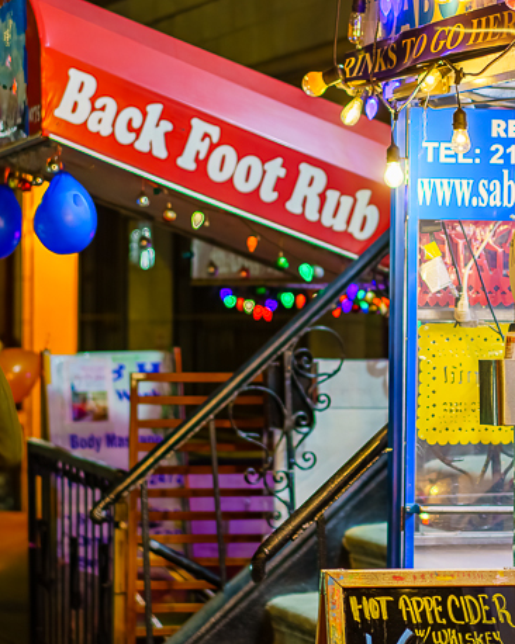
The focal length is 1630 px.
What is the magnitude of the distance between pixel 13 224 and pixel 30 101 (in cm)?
171

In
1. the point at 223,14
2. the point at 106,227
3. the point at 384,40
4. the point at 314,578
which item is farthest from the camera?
the point at 106,227

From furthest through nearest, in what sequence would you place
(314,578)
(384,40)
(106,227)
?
(106,227) → (314,578) → (384,40)

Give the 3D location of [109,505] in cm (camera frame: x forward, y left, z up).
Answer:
(775, 70, -87)

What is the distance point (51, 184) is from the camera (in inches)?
372

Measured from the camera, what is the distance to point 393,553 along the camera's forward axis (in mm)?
5710

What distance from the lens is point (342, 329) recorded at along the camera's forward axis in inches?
473

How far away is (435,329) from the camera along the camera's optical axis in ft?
19.0

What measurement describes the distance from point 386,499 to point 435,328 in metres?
2.79

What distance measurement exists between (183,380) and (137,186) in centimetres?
118

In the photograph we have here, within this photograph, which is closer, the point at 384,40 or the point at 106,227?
the point at 384,40

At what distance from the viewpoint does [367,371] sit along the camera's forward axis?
944cm

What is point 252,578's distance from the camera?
7803 millimetres

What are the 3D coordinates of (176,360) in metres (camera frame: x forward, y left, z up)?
(11.63, 0.57, -0.28)

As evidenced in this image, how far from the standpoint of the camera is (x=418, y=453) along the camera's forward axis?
6144 mm

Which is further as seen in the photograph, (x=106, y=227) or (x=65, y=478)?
(x=106, y=227)

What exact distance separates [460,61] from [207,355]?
10.2 meters

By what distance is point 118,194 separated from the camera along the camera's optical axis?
908 centimetres

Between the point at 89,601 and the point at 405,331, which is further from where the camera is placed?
the point at 89,601

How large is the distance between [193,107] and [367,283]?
1354 millimetres

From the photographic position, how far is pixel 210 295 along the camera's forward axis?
15119mm

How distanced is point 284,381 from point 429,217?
3204 mm

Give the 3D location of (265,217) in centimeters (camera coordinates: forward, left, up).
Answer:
(911, -4, 58)
